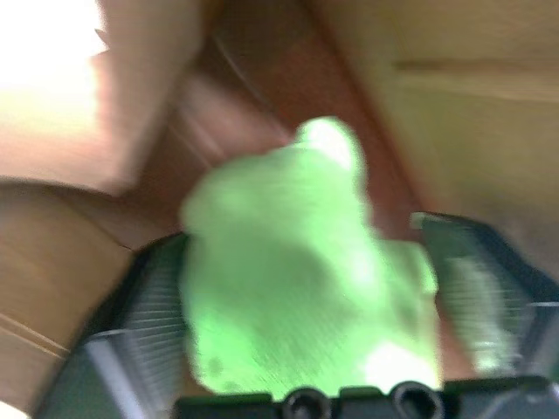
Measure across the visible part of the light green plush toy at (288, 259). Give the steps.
Actual size ≈ 7.1 cm
Edge pixels: (184, 266), (422, 250)
Apparent size = √((422 - 184)² + (266 - 250)²) = 239 px
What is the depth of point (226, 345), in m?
0.083
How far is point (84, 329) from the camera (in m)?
0.066
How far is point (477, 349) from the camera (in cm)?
8.0
